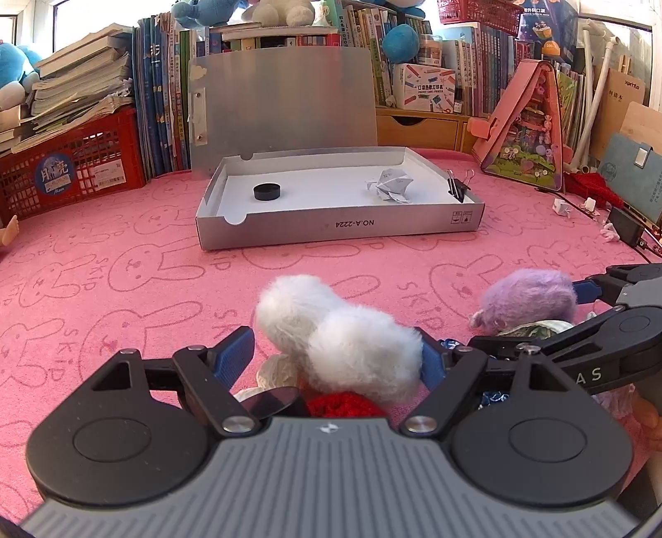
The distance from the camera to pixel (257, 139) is 47 cm.
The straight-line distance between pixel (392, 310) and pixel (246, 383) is 11 cm.
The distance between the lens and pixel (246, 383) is 16 cm.
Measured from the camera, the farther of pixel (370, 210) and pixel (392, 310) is pixel (370, 210).
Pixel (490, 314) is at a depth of 17 cm.
